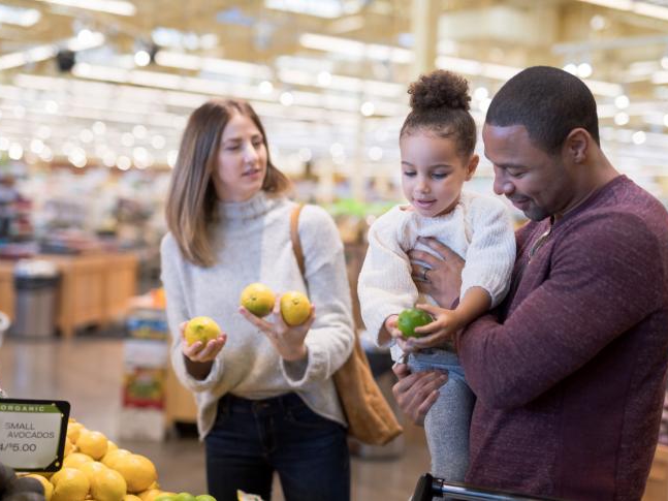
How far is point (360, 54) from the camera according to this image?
16.8m

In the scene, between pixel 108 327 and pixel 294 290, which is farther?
pixel 108 327

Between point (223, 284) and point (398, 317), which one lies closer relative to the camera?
point (398, 317)

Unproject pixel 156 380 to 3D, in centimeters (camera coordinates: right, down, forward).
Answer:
(-135, 99, 698)

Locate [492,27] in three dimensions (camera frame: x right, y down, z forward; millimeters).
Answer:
(2871, -4027, 16522)

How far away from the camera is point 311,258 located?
8.52 ft

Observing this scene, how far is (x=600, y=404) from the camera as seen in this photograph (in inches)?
60.9

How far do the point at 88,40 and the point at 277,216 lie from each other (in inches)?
334

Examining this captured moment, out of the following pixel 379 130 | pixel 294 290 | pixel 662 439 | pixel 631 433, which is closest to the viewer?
pixel 631 433

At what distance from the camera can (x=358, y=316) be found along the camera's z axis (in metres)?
7.18

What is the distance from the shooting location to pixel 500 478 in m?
1.65

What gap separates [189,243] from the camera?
2.58 metres

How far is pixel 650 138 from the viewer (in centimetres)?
2502

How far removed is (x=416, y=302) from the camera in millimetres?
1889

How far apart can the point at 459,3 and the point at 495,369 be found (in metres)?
16.3

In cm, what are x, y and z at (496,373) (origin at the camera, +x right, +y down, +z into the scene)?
(27, 21, 154)

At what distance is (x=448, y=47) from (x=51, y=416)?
1619 centimetres

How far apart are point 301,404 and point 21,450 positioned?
83 cm

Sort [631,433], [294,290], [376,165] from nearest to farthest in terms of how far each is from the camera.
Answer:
[631,433] → [294,290] → [376,165]

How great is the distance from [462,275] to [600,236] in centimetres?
36

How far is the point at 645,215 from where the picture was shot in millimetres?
1499

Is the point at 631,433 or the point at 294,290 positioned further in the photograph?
the point at 294,290

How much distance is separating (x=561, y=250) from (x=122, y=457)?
4.06 feet
